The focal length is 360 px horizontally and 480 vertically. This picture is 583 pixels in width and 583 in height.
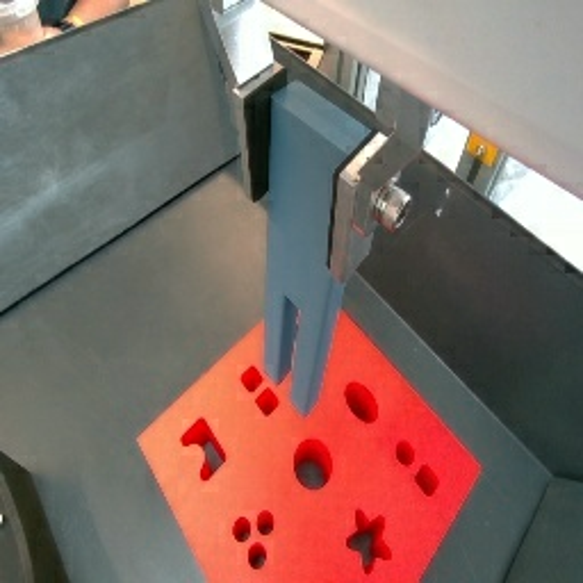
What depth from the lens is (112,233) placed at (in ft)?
1.644

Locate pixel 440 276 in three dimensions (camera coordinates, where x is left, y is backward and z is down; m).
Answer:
(-0.179, -0.407, -0.013)

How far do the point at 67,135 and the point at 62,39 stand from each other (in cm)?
9.6

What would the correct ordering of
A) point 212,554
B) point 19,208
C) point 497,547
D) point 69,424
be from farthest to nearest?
point 19,208 → point 69,424 → point 497,547 → point 212,554

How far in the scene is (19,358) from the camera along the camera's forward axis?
416mm

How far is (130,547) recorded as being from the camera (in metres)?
0.332

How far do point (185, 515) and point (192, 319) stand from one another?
0.626 ft

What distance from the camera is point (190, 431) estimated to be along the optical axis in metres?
0.339

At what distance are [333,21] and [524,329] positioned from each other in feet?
1.198

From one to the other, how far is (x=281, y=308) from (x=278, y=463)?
0.573 ft

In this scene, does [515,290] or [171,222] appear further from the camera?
[171,222]

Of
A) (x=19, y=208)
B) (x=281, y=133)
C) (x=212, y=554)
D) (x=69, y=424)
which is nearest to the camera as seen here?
(x=281, y=133)

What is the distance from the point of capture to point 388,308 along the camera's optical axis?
1.528 feet

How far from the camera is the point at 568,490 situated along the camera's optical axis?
34.3cm

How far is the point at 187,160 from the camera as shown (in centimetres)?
55.4

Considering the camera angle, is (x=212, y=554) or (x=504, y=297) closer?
(x=212, y=554)

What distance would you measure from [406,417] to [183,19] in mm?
533

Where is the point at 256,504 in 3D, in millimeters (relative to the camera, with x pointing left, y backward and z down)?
(25, -306, 138)

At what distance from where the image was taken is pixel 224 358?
0.370m

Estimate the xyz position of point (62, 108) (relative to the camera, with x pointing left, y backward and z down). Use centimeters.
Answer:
(29.9, -47.3, -18.5)

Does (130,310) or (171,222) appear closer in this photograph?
(130,310)

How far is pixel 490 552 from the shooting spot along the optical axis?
0.340 m

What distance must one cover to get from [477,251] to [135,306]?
40.5cm
